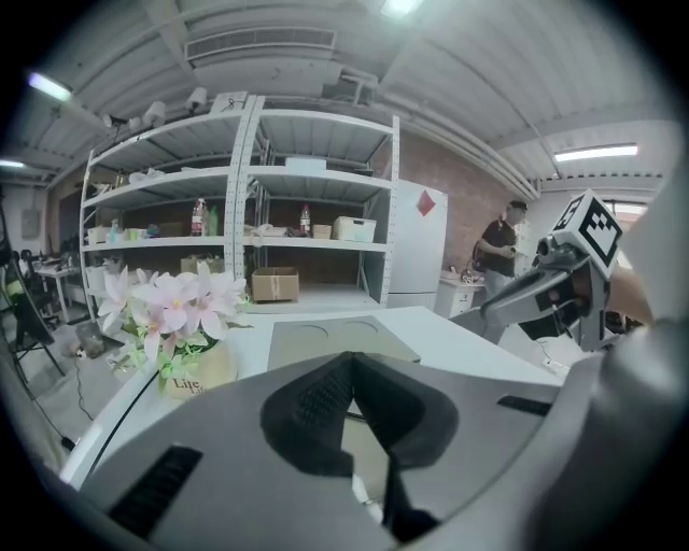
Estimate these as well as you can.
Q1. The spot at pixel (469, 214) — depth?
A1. 1.98 meters.

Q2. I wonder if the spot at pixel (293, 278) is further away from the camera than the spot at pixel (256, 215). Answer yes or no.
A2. No.

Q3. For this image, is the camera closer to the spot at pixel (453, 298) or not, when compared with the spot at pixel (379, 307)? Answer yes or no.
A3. No.

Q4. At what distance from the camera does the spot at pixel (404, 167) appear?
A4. 1.66 meters.

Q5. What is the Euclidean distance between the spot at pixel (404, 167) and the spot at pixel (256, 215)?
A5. 1.69 meters.

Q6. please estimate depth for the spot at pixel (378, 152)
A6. 1.54 meters.

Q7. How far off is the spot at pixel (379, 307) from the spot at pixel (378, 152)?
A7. 1.65 meters.

